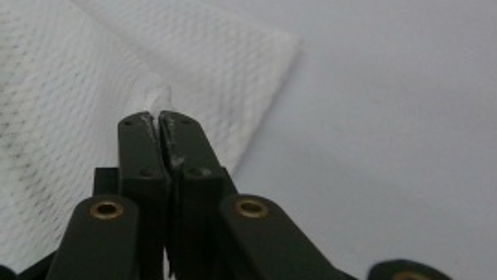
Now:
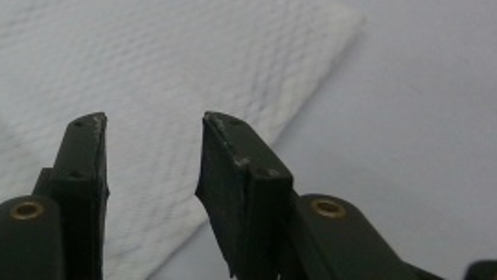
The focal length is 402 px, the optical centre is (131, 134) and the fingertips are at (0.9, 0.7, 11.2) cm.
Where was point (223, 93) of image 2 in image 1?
[197, 115]
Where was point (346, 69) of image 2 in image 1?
[294, 83]
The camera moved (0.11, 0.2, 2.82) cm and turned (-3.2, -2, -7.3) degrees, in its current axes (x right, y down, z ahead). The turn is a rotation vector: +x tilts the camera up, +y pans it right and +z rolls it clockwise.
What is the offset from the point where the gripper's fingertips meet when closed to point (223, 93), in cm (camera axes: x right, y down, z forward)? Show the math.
In image 1: (197, 115)
Lens distortion: small
With the camera's turn undone = (197, 115) rotated by (3.2, 2, 7.3) degrees = (215, 102)
Parallax in y = 102 − 93 = 9 px, too small to triangulate
Depth ≈ 17.5 cm
Right of the camera = (x − centre x) × depth / focal length = (223 − 131) × 17.5 / 402 = 4.0 cm
Down from the camera = (y − centre y) × depth / focal length = (93 − 134) × 17.5 / 402 = -1.8 cm
From the fingertips = (right, down, depth) − fingertips = (4.0, -1.8, 17.5) − (0.9, 0.7, 11.2) = (3.1, -2.5, 6.3) cm
Between the fingers? no
